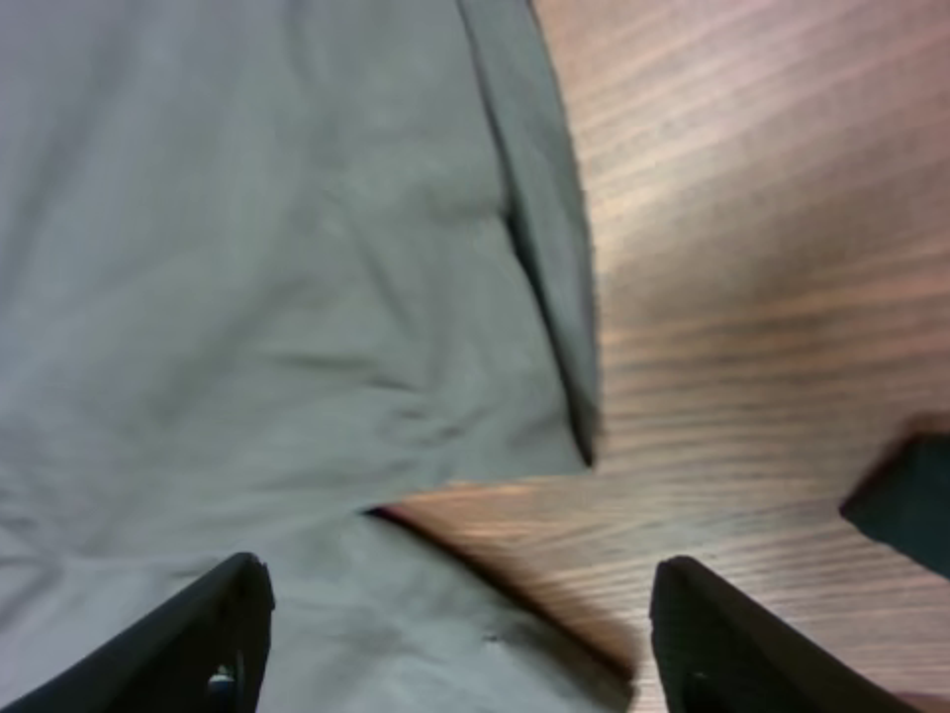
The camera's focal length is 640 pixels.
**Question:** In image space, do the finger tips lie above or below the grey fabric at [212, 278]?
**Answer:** below

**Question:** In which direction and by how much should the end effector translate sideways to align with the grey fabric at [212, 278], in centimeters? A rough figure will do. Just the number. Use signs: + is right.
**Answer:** -11

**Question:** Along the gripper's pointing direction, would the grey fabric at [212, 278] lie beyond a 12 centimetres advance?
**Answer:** yes

